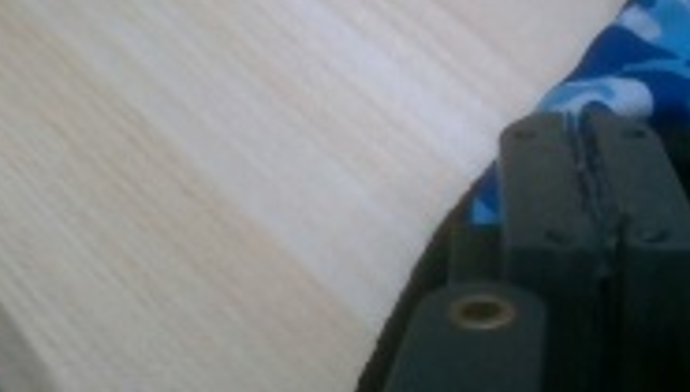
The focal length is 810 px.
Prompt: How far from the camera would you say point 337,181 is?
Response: 0.135 m.

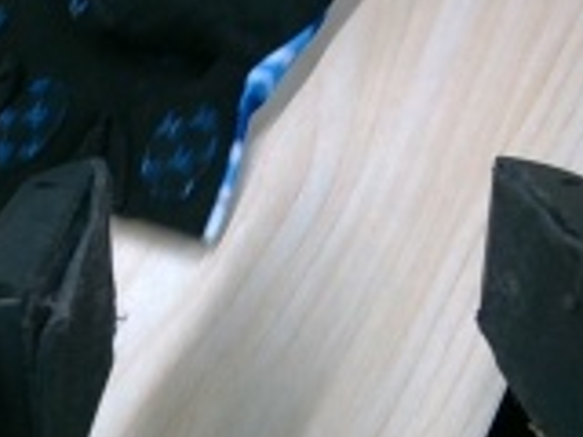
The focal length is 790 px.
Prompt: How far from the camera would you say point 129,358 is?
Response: 0.137 m.

